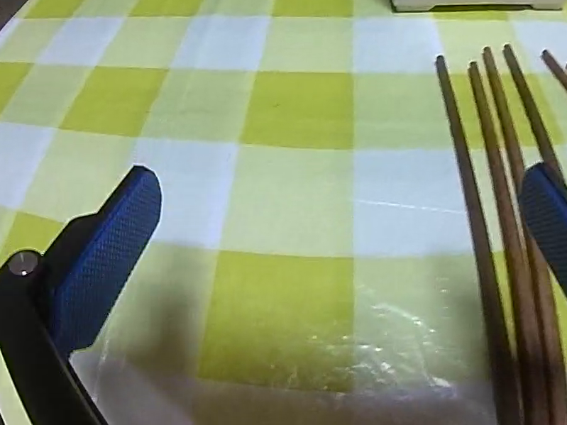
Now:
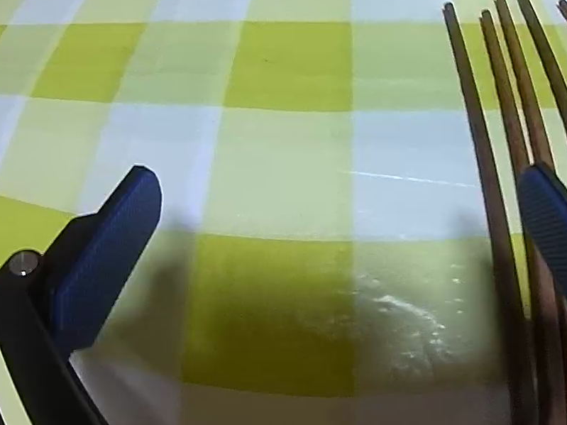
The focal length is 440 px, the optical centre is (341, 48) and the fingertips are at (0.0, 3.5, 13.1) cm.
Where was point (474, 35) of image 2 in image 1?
[462, 84]
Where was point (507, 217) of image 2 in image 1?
[490, 241]
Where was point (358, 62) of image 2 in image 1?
[359, 107]
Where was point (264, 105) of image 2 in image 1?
[276, 143]
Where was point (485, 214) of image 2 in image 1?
[471, 237]
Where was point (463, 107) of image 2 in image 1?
[451, 146]
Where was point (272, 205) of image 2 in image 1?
[283, 228]
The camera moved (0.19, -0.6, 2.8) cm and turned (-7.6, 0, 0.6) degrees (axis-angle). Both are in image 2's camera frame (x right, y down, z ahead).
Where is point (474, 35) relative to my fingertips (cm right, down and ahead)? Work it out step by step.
In image 1: (462, 84)
Lens distortion: small
Without the rotation = (462, 84) rotated by (7.6, 0, -0.6) degrees = (462, 24)
Disparity in x = 462 - 474 = -12 px
Pixels from centre = 462 - 341 = 121 px
Depth = (focal length * move right - pixels from centre * move ahead) / disparity = (440 * 0.19 - 121 * 2.8) / (-12) = (83.6 - 338.8) / (-12) = -255.2 / (-12) = 21.3 cm
Right of the camera ~ 6.6 cm
Down from the camera ~ -0.6 cm
Offset = (right, down, depth) - fingertips = (6.6, -0.6, 21.3) - (0.0, 3.5, 13.1) = (6.6, -4.1, 8.2) cm
Between the fingers? no
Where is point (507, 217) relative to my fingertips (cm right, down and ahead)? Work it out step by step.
In image 1: (490, 241)
Lens distortion: too large to triangulate
Estimated depth ~ 14.9 cm
Right of the camera ~ 6.3 cm
Down from the camera ~ 6.4 cm
Offset = (right, down, depth) - fingertips = (6.3, 6.4, 14.9) - (0.0, 3.5, 13.1) = (6.3, 2.9, 1.8) cm
Between the fingers? no
